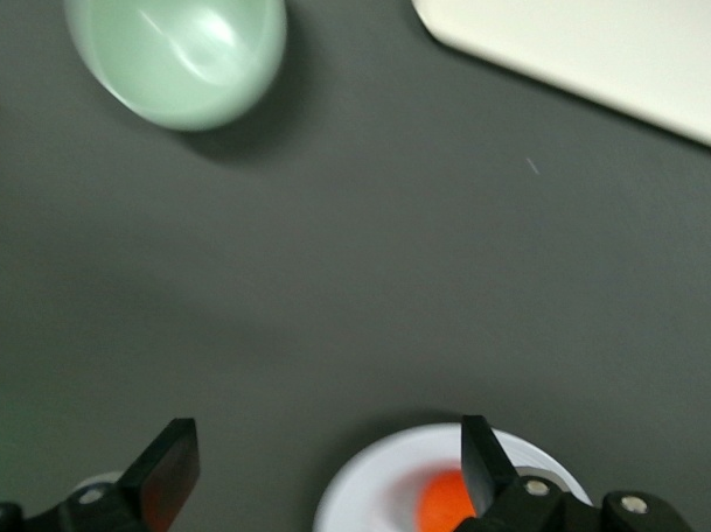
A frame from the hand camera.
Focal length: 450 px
**How far do you reckon the surface at <253, 53> is from the plate @ <367, 504>, in metres?**
About 0.365 metres.

**Along the viewing direction, how far away is the plate @ <367, 504>, in metres?**
About 0.377 metres.

**Camera distance of the surface at <77, 448>, in metres?**
About 0.403 metres.

**Can you estimate how far the surface at <32, 9> is from the surface at <632, 515>, in metres?**
About 0.480 metres.

**Looking at this photo, what's the depth of the surface at <34, 214>, in metres?**
About 0.378 metres.

**What's the distance to the surface at <426, 44> from the camera position, in metres?**
About 0.331 metres.

